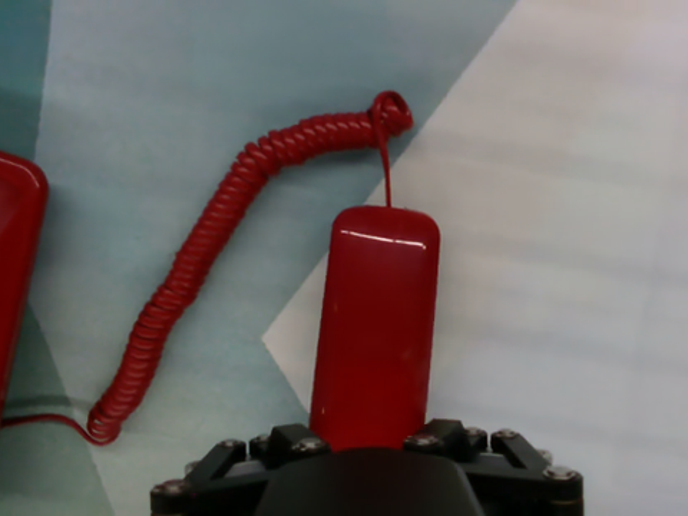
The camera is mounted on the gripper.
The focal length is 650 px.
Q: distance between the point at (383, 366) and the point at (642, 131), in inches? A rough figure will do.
Approx. 6 inches

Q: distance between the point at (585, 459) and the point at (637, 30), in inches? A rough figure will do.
Approx. 8 inches

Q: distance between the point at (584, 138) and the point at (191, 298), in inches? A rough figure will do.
Approx. 7 inches

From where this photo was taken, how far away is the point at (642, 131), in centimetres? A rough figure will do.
Approx. 27 centimetres

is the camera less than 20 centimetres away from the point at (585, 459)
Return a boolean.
False

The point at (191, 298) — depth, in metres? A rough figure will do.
Approx. 0.28 metres

